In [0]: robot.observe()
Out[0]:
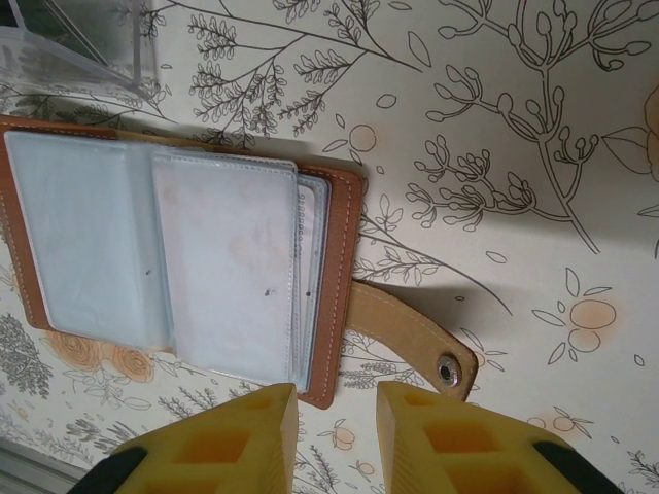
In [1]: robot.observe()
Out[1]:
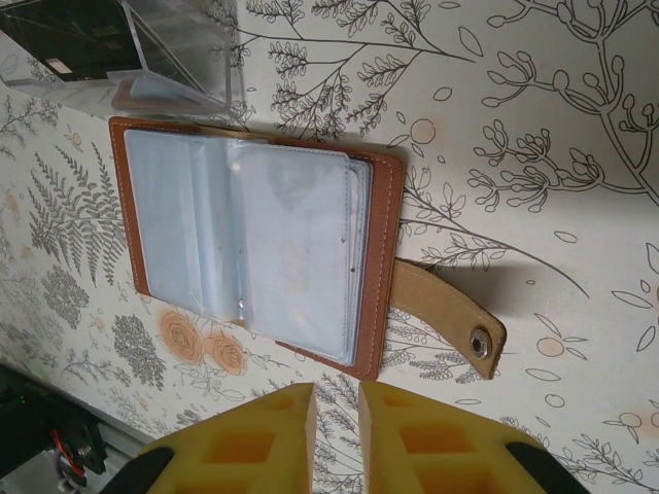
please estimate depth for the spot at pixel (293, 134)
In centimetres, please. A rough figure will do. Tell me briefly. Around 17 cm.
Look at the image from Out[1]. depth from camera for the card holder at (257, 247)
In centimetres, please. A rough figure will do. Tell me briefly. Depth: 18 cm.
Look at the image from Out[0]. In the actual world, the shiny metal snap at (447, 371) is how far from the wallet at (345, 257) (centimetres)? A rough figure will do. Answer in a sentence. My estimate is 5 cm.
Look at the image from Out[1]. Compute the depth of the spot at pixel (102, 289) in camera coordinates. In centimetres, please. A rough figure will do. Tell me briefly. 29 cm, roughly.
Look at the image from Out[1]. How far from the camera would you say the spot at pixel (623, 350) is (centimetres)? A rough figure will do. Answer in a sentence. The depth is 13 cm.
